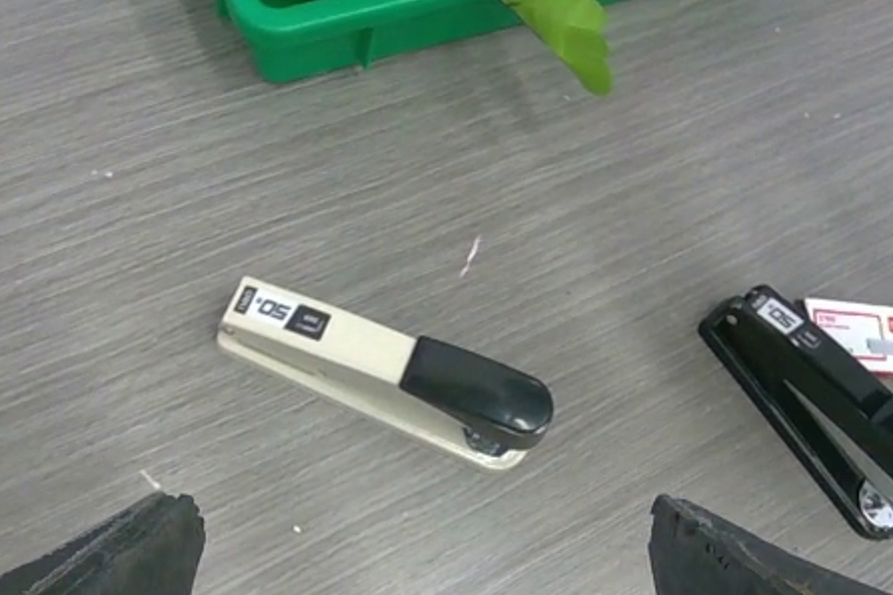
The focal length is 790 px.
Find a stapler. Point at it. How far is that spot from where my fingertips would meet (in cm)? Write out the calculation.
Where the fingertips would meet: at (419, 511), depth ≈ 14.9 cm
Stapler: at (478, 410), depth ≈ 32.0 cm
Ahead = object depth - fingertip depth = 32.0 - 14.9 = 17.1 cm
Right of the fingertips ≈ 2.0 cm
Down from the fingertips ≈ -2.0 cm
Straight-line distance = √(ahead² + right² + down²) = √(17.1² + 2.0² + (-2.0)²) = 17.3 cm
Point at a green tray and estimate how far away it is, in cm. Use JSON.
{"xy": [304, 32], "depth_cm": 33.5}
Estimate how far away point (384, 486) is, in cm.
36.2
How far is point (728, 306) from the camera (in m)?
0.401
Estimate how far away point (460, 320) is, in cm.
38.7
